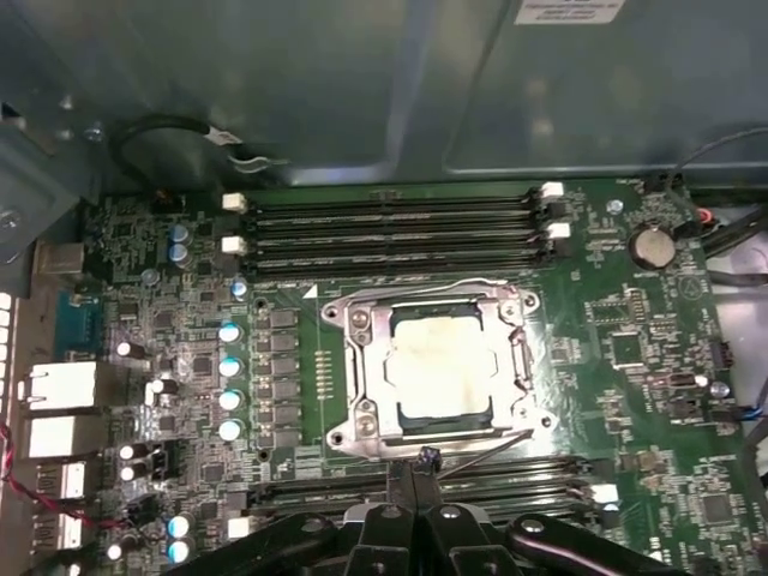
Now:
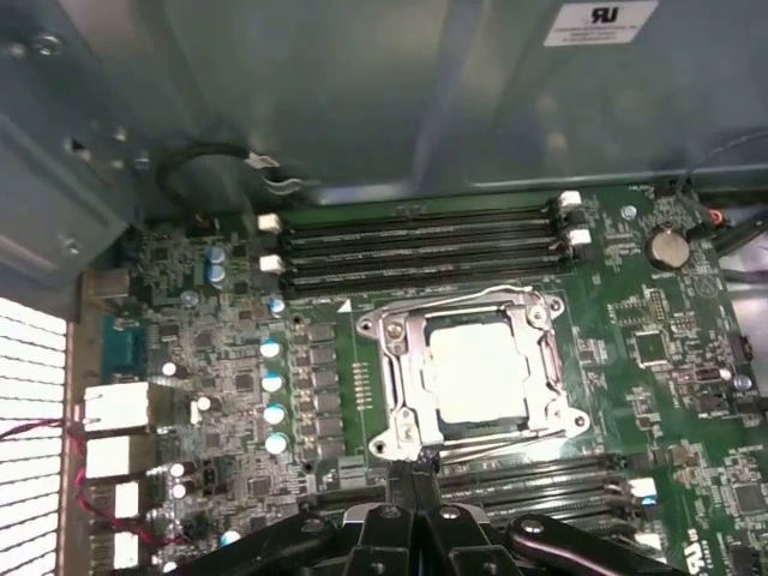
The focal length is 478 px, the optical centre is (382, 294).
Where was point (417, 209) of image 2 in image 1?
[392, 194]
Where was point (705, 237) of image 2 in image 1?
[693, 236]
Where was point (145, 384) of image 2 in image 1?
[94, 364]
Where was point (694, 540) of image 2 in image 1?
[655, 548]
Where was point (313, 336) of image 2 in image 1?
[275, 321]
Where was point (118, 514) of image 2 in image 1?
[64, 494]
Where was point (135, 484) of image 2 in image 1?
[81, 465]
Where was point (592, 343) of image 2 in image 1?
[565, 342]
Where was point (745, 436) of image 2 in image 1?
[718, 445]
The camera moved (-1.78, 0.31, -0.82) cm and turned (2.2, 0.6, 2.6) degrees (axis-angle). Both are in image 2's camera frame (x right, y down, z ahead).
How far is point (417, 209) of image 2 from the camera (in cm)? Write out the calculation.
Match in image 1: (392, 194)
Lens distortion: small
Corrected for the turn = (392, 194) rotated by (-2.2, -0.6, -2.6) degrees = (383, 213)
Parallax in x = 383 - 417 = -34 px
Pixels from centre = 383 - 382 = 1 px
Depth = (focal length × move right - pixels from centre × move ahead) / parallax = (478 × (-1.78) - 1 × (-0.82)) / (-34) = (-850.84 - (-0.82)) / (-34) = -850.02 / (-34) = 25.0 cm
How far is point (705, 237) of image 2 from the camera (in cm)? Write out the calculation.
Match in image 1: (693, 236)
Lens distortion: small
Corrected for the turn = (693, 236) rotated by (-2.2, -0.6, -2.6) degrees = (682, 241)
Parallax in x = 682 - 705 = -23 px
Pixels from centre = 682 - 382 = 300 px
Depth = (focal length × move right - pixels from centre × move ahead) / parallax = (478 × (-1.78) - 300 × (-0.82)) / (-23) = (-850.84 - (-246)) / (-23) = -604.84 / (-23) = 26.3 cm
